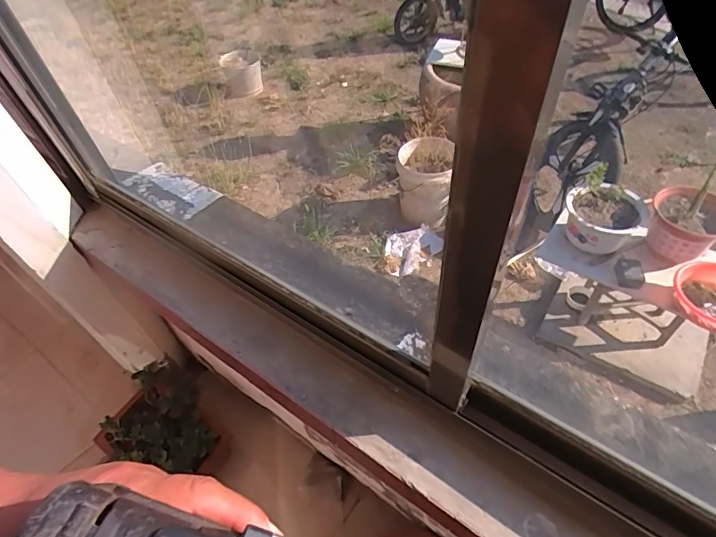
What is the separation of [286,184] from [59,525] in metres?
2.18

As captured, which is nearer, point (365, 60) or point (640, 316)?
point (640, 316)

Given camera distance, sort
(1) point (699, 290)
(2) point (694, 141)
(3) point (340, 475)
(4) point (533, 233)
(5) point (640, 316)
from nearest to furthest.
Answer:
(3) point (340, 475)
(1) point (699, 290)
(5) point (640, 316)
(4) point (533, 233)
(2) point (694, 141)

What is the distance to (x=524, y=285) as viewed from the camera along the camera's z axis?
5.997ft

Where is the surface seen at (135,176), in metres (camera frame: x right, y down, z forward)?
(-0.519, -0.216, 1.027)

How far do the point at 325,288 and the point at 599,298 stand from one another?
1.22 m

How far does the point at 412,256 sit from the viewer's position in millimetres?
1995

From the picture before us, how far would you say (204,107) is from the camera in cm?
264.5

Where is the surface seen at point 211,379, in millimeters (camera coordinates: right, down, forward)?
(-454, 346, 1367)

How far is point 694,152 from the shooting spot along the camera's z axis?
2078 mm

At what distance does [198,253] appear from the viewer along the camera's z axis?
2.627ft

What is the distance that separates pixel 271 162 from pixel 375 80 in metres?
0.69

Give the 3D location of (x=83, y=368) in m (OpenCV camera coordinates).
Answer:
(-0.988, 0.362, 1.584)

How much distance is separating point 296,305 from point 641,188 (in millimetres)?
2089

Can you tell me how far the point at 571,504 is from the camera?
0.57 meters

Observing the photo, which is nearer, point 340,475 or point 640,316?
point 340,475

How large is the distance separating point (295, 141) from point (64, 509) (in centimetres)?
233.0

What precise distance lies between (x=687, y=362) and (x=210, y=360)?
161.2cm

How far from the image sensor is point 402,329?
0.73 meters

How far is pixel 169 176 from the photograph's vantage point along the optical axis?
1.03m

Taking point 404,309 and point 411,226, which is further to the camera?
point 411,226

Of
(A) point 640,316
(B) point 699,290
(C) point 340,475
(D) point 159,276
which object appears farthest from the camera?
(A) point 640,316

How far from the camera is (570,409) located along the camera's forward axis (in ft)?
2.05
